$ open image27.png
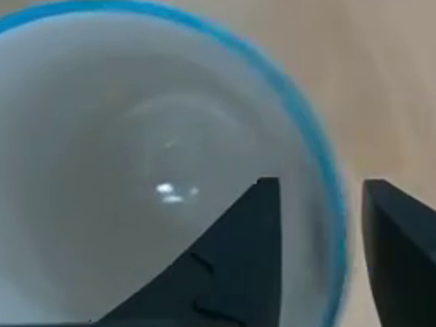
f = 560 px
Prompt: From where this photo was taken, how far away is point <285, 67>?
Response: 198 millimeters

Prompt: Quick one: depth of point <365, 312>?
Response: 205 millimeters

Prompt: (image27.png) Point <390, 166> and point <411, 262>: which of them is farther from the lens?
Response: point <390, 166>

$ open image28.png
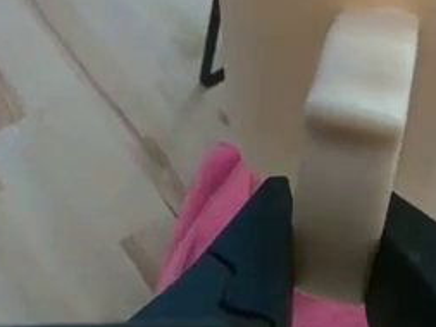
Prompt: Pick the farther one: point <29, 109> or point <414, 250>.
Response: point <29, 109>

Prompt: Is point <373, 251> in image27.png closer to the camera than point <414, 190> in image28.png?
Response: yes

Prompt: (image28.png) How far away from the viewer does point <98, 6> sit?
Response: 526 millimeters

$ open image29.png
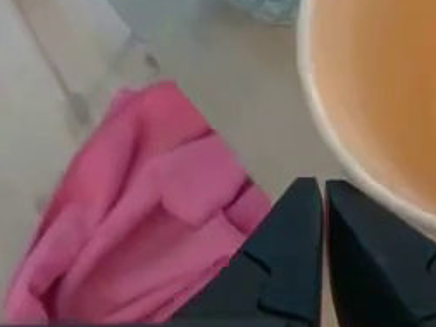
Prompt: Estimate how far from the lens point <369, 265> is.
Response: 77 millimeters

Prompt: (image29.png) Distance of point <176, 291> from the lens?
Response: 341 millimeters

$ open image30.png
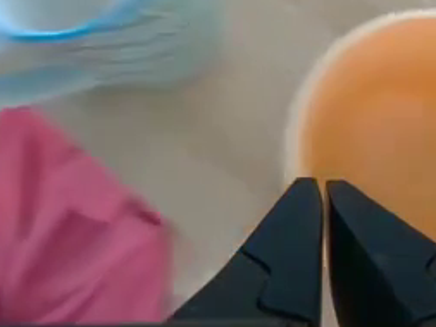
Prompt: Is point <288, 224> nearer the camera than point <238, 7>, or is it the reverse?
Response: point <288, 224>

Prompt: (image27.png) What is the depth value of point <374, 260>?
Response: 98 millimeters

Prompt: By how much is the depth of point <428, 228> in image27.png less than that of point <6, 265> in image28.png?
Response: 317 millimeters

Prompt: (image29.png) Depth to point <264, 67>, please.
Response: 220 millimeters

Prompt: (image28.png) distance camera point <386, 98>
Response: 72 millimeters

